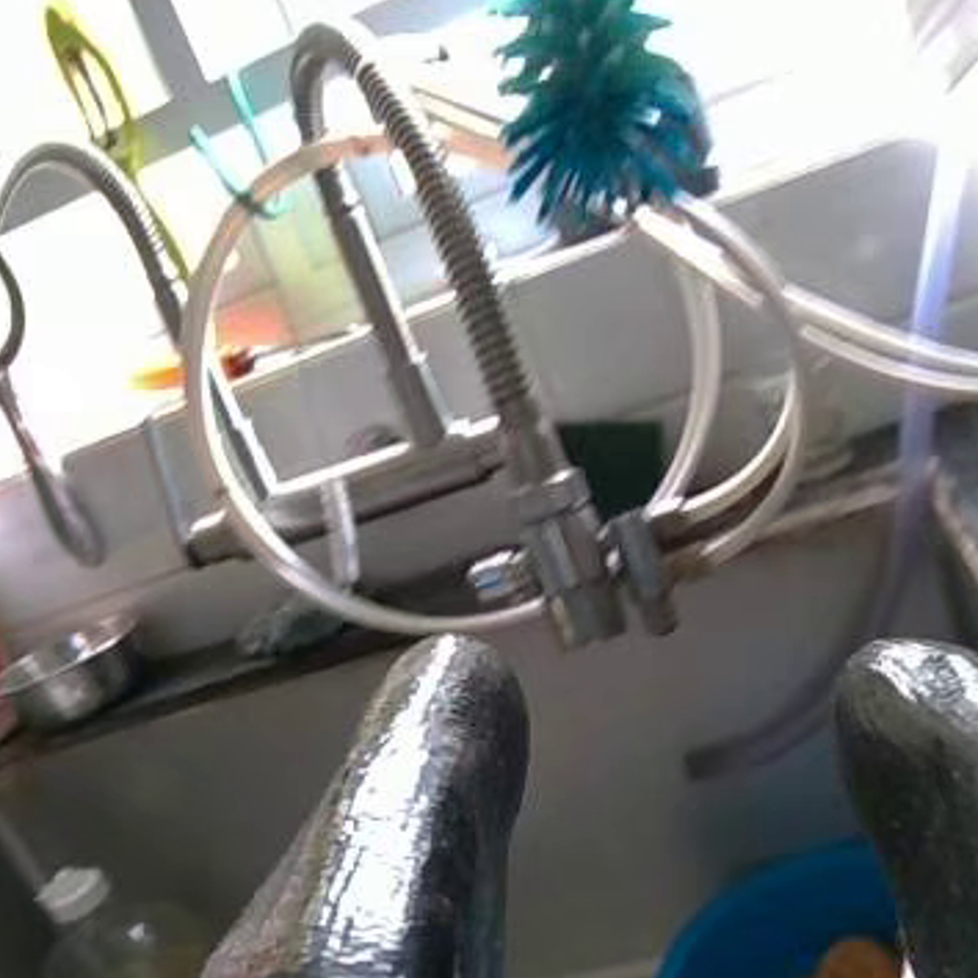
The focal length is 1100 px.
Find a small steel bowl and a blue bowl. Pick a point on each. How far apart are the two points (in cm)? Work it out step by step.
Small steel bowl: pixel (56, 686), depth ~ 57.3 cm
Blue bowl: pixel (763, 937), depth ~ 52.8 cm
Difference across the image ~ 38.3 cm
Depth difference = 57.3 - 52.8 = 4.5 cm
Distance = sqrt(difference across the image**2 + depth difference**2) = sqrt(38.3**2 + 4.5**2) = 38.6 cm
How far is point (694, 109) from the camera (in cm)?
31.1
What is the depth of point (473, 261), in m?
0.33
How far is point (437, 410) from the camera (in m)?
0.50
